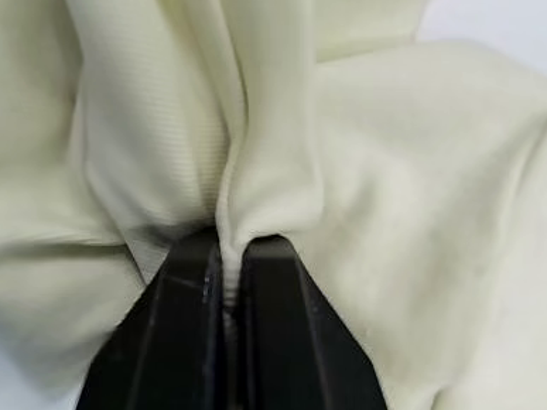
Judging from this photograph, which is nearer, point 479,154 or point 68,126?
point 68,126

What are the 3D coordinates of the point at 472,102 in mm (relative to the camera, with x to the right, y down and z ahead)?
(53, -27, 119)

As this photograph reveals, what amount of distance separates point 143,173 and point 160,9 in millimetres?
30

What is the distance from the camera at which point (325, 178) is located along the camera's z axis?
9.7 cm

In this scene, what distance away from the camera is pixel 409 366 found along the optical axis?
0.100 meters

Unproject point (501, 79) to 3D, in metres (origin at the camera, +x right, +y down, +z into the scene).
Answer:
(0.063, -0.035, 0.125)

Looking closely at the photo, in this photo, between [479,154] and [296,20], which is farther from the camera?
[479,154]

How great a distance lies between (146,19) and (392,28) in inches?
2.78

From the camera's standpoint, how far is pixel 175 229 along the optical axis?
0.277 ft

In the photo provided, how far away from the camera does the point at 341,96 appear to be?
101mm

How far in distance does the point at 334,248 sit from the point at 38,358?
7.1 cm

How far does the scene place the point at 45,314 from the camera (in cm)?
8.6

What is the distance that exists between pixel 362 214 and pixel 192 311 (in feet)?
0.162

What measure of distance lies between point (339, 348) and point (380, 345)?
0.131 ft

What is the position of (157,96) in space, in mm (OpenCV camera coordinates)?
(-21, -19, 75)

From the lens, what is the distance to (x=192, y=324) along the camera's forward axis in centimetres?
6.3

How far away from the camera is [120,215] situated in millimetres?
83

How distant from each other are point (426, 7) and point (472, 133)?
0.039 m

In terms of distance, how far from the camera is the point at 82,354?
0.300 ft

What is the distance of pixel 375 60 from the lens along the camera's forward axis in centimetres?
10.8
